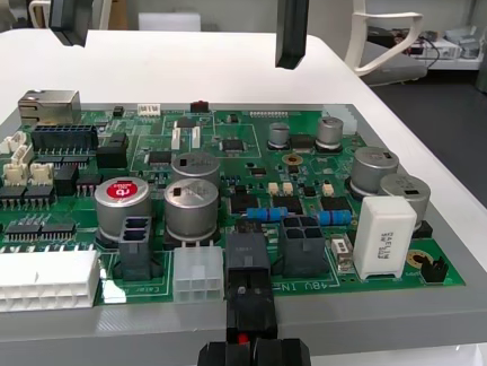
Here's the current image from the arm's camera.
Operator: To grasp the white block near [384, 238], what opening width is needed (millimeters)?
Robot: Just about 16 millimeters.
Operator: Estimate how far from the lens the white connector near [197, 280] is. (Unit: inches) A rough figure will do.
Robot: Around 5 inches.
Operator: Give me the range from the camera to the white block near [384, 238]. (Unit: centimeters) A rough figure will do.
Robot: The white block near [384, 238] sits about 13 centimeters away.
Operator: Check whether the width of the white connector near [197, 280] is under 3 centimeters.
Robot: yes
